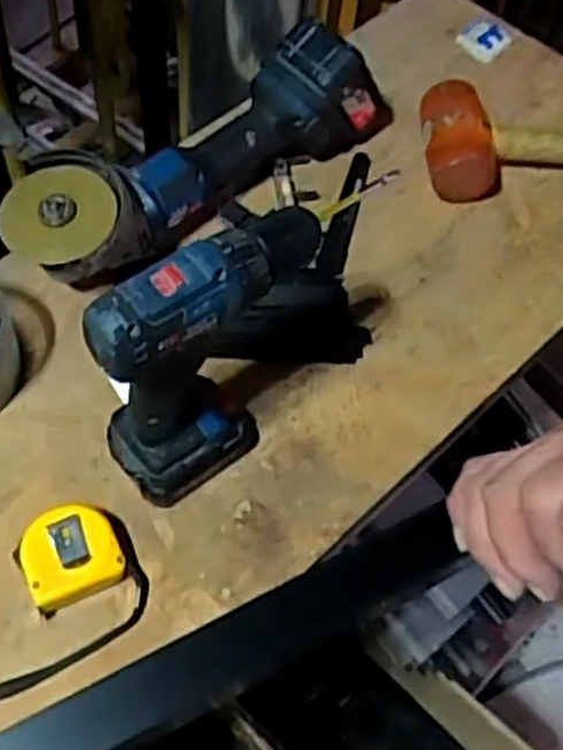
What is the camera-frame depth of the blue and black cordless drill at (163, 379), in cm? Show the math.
Opposite edges: (93, 359), (321, 226)
True size parallel to the image plane ≈ 17.3 cm
Size in pixels = sqrt((321 - 93)^2 + (359 - 226)^2) = 264 px
Focal length ≈ 860 px
Depth = focal length * true size / size in pixels = 860 * 17.3 / 264 = 56.4 cm
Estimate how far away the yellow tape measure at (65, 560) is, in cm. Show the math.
Opposite edges: (22, 575), (116, 531)
True size parallel to the image plane ≈ 7.2 cm
Size in pixels = sqrt((116 - 22)^2 + (575 - 531)^2) = 104 px
Depth = focal length * true size / size in pixels = 860 * 7.2 / 104 = 59.5 cm
